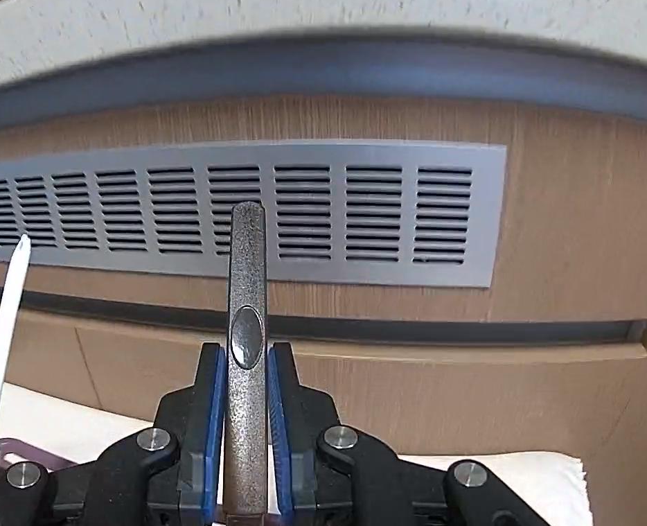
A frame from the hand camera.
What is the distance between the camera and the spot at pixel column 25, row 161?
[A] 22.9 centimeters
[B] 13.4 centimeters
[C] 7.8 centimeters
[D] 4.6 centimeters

[A]

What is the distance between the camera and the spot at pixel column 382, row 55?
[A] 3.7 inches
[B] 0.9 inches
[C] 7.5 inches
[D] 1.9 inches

[C]

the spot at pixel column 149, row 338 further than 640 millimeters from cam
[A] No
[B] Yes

[A]

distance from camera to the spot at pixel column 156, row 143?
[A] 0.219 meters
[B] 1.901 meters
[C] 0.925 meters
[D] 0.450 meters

[A]

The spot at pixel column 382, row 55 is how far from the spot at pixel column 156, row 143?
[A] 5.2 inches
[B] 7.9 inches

[A]

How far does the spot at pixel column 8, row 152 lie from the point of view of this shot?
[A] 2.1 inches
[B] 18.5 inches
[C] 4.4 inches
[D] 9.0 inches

[D]

